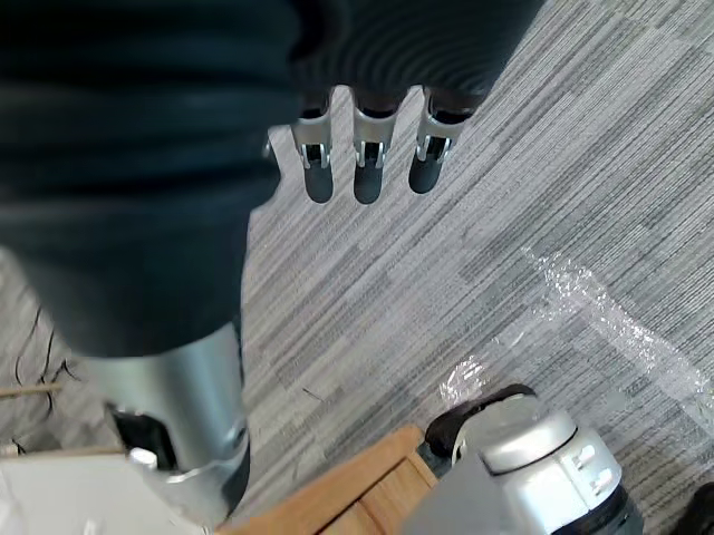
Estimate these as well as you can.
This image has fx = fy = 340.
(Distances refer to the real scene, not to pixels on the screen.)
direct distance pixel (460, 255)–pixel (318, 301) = 33 cm
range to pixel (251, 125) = 5 cm
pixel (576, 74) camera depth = 63 cm
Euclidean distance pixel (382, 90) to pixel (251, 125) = 3 cm
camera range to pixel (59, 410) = 111 cm
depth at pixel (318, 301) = 78 cm
